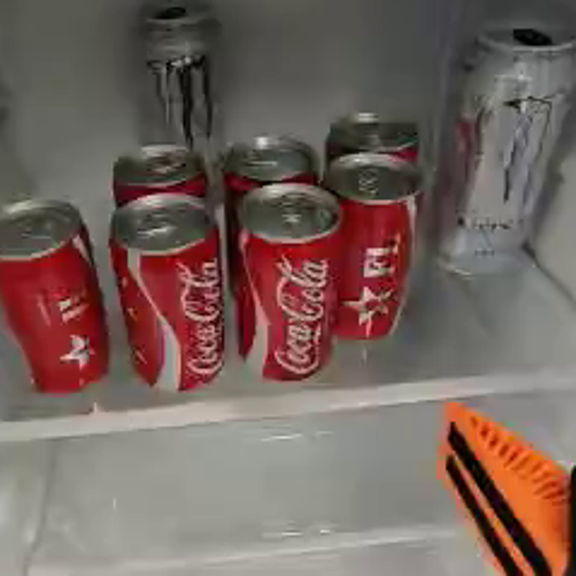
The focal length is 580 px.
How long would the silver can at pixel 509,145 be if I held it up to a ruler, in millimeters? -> around 155 millimeters
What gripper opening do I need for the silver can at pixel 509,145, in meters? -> around 0.055 meters
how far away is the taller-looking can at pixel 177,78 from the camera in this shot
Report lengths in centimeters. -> around 40.5 centimeters
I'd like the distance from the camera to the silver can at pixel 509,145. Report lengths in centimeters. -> around 33.6 centimeters
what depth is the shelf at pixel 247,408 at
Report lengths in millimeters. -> around 330 millimeters
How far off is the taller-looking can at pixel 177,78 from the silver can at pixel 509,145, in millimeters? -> around 220 millimeters
